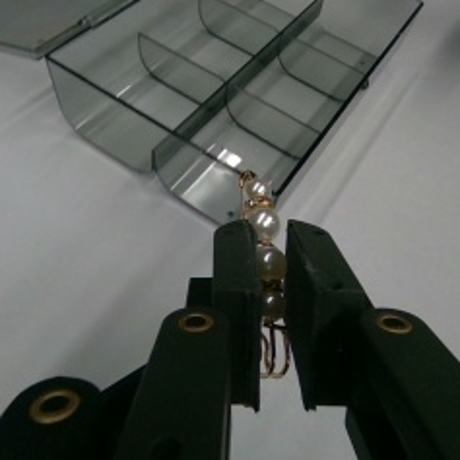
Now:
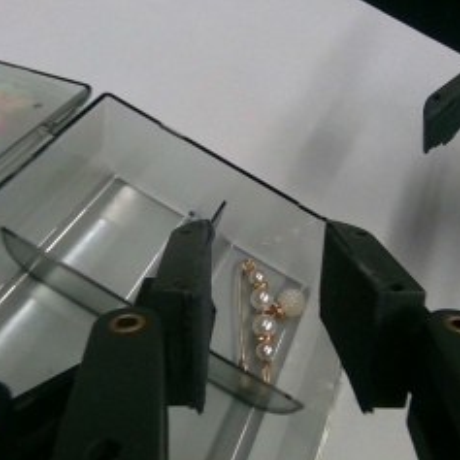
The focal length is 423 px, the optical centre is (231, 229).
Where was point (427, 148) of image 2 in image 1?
out of view
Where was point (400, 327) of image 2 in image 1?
on the gripper
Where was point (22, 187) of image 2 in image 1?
out of view
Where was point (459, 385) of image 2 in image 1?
on the gripper
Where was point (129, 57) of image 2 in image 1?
out of view
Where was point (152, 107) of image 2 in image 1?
out of view
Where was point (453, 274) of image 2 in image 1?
out of view
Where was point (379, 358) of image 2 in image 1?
on the gripper
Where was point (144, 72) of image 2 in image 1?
out of view
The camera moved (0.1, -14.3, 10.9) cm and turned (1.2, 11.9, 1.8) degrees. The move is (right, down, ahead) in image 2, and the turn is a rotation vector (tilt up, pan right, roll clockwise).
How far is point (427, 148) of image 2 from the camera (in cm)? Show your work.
Same point in image 1: out of view, so can't triangulate
Estimated depth ≈ 18.4 cm
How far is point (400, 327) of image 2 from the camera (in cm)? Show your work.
Same point in image 1: it moves with the camera, so can't triangulate
Estimated depth ≈ 7.3 cm
